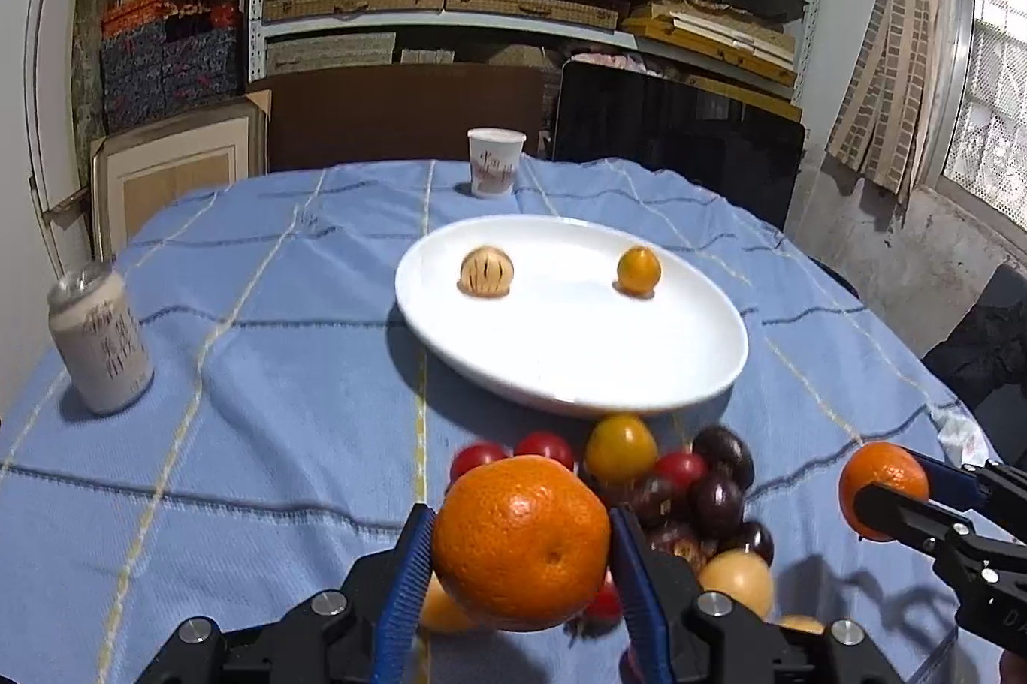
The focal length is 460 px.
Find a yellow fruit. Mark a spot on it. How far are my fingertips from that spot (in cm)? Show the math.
Where the fingertips would meet: pixel (518, 523), depth: about 13.1 cm
Yellow fruit: pixel (620, 451), depth: about 22.1 cm
Forward = object depth - fingertip depth = 22.1 - 13.1 = 9.0 cm
Right of the fingertips: about 4.9 cm
Down from the fingertips: about -1.1 cm
Total distance = sqrt(forward^2 + right^2 + down^2) = sqrt(9.0^2 + 4.9^2 + (-1.1)^2) = 10.3 cm
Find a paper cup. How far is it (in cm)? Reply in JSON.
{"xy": [495, 149], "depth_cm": 49.9}
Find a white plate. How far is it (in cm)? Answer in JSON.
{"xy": [570, 346], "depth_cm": 31.7}
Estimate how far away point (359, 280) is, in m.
0.363
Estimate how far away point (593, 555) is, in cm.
10.6
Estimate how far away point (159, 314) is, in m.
0.292
